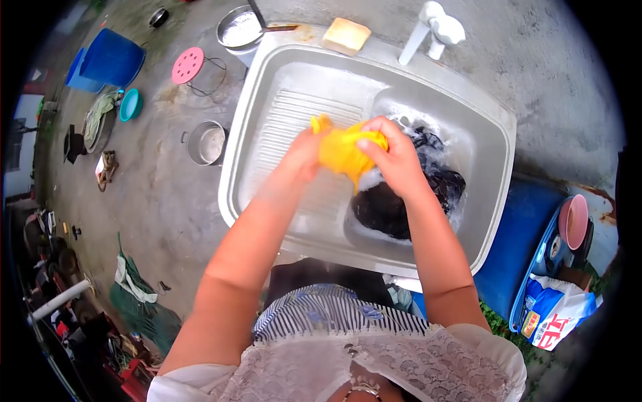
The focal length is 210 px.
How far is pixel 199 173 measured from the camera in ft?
4.907

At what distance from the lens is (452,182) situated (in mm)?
610

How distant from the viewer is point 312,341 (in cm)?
21.4

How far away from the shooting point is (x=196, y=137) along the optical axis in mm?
1399

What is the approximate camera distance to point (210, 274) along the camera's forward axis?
10.46 inches

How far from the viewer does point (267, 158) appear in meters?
0.508

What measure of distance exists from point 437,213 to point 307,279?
0.609 m

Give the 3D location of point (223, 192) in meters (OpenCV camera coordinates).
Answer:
(-0.229, -0.015, 0.467)

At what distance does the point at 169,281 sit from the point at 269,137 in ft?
6.470

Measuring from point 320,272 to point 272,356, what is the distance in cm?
59.1

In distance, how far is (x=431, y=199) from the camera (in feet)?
0.951

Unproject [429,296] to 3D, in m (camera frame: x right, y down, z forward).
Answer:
(0.206, 0.180, 0.307)

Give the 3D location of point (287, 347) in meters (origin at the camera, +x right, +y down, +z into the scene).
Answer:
(-0.036, 0.179, 0.199)

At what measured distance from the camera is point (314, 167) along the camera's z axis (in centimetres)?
35.9

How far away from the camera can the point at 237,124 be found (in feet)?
1.449
